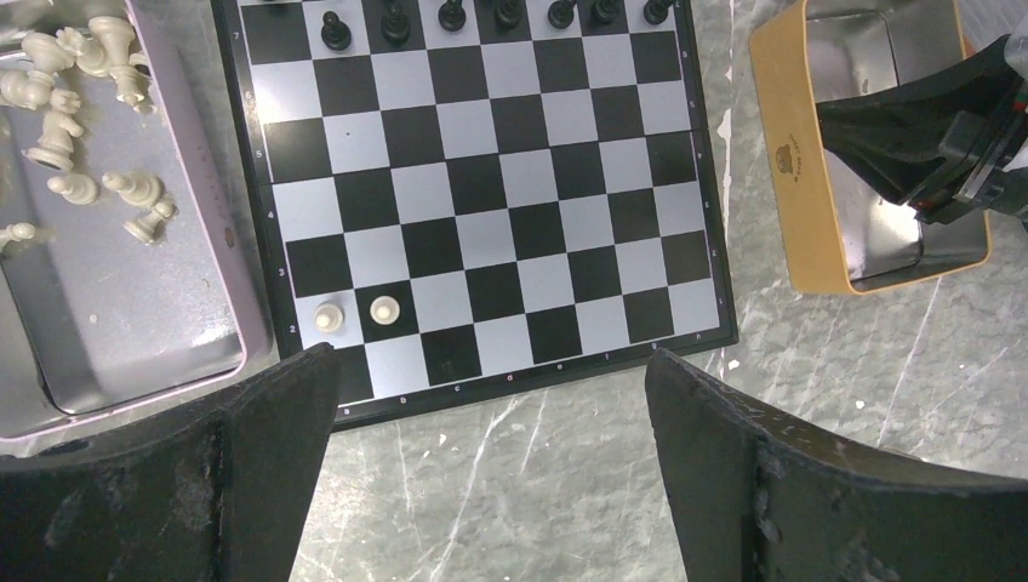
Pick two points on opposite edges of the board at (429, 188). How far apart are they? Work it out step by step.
Actual size ≈ 27.9 cm
Edge pixels: (255, 217), (709, 142)
Size in pixels = √((709 - 255)² + (217 - 142)²) = 460 px
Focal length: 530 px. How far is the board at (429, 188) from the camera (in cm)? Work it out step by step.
Distance from the camera = focal length · actual size / size in pixels = 530 · 27.9 / 460 = 32.1 cm
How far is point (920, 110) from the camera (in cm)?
28.4
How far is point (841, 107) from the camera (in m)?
0.33
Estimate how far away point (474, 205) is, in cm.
30.7
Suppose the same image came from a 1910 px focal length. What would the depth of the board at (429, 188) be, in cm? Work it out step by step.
Distance from the camera = focal length · actual size / size in pixels = 1910 · 27.9 / 460 = 115.8 cm
